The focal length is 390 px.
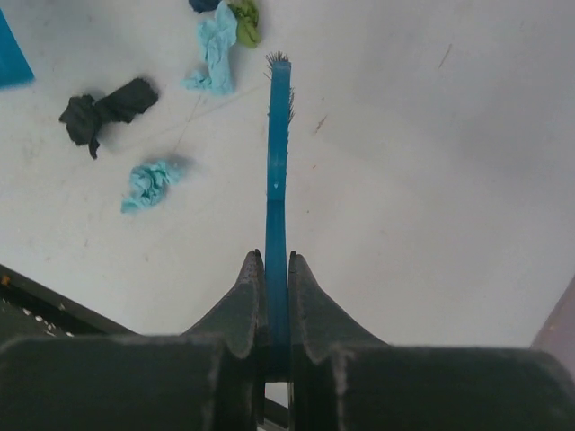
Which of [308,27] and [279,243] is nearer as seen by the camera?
[279,243]

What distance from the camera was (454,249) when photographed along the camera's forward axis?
40.1 centimetres

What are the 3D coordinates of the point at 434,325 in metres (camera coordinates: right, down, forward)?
(0.155, 0.116, 0.408)

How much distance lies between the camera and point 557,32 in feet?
1.27

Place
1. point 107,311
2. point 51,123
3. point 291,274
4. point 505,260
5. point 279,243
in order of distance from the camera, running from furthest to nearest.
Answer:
1. point 505,260
2. point 107,311
3. point 51,123
4. point 279,243
5. point 291,274

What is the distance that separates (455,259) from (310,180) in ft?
0.57

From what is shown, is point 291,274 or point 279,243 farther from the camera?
point 279,243

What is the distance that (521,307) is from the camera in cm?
41.4

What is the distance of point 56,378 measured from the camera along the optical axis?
0.101 feet

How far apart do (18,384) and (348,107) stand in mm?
374

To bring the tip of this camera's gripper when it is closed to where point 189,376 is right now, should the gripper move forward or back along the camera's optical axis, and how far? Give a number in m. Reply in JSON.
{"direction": "back", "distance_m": 0.118}

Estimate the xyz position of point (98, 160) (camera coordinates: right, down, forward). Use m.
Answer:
(-0.178, -0.052, 0.361)

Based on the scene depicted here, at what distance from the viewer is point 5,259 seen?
363 millimetres

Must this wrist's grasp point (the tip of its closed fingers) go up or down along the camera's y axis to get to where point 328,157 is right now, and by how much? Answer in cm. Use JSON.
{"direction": "up", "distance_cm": 7.4}

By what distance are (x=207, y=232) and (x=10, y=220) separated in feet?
0.61

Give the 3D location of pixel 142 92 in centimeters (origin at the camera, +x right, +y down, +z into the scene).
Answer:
(-13.3, -11.3, 35.2)

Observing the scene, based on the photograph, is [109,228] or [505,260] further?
[505,260]

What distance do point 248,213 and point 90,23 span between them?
22.5cm

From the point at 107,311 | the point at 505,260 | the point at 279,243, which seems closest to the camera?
the point at 279,243

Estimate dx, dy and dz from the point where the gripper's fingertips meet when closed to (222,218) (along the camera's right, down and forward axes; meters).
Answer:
(-0.060, -0.014, 0.228)

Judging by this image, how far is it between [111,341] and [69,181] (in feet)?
1.25

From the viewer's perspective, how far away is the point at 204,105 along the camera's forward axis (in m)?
0.36

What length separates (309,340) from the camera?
69 mm

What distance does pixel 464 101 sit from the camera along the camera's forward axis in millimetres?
385

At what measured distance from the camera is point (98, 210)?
1.200 feet

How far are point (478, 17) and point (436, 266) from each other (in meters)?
0.25

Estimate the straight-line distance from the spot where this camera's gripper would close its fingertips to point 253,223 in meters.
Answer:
0.23
